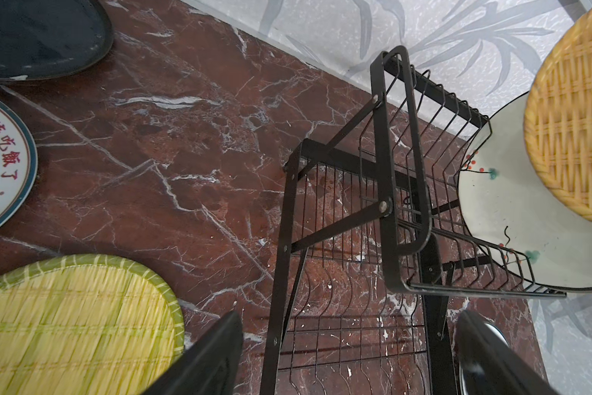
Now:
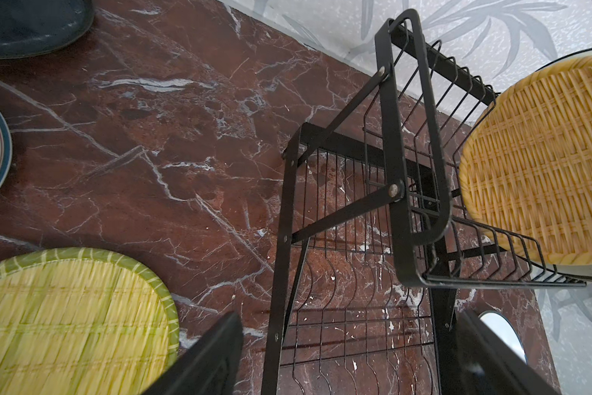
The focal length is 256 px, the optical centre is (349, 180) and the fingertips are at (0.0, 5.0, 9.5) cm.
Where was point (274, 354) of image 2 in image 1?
[273, 358]
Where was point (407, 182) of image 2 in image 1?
[396, 199]
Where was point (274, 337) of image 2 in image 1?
[273, 341]
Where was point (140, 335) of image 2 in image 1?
[148, 337]
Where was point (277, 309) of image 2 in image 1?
[276, 315]
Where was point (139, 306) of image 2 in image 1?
[148, 310]
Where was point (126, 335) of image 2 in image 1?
[135, 337]
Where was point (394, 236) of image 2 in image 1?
[383, 247]
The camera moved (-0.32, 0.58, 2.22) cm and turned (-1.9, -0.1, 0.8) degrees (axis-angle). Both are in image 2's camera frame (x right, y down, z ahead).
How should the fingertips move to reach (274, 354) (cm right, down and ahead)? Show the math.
In image 1: (273, 358)
Lens distortion: small
With the camera's turn undone = (273, 358) rotated by (1.9, 0.1, -0.8) degrees = (278, 347)
Parallax in y = 347 - 354 = -7 px, too small to triangulate
Depth by eye ≈ 25.3 cm
Right of the camera ≈ -7.4 cm
Down from the camera ≈ 16.2 cm
From the fingertips = (right, down, depth) - fingertips = (-7.4, 16.2, 25.3) - (0.0, 5.0, 9.5) = (-7.4, 11.2, 15.8) cm
Is that point where the fingertips would close? no
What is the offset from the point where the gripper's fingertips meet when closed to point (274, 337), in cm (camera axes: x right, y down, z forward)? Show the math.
In image 1: (273, 341)
Lens distortion: small
With the camera's turn undone = (273, 341) rotated by (1.9, 0.1, -0.8) degrees = (277, 330)
Parallax in y = 330 - 337 = -7 px, too small to triangulate
Depth by eye ≈ 26.4 cm
Right of the camera ≈ -7.7 cm
Down from the camera ≈ 15.2 cm
From the fingertips = (right, down, depth) - fingertips = (-7.7, 15.2, 26.4) - (0.0, 5.0, 9.5) = (-7.7, 10.2, 16.9) cm
Is that point where the fingertips would close? no
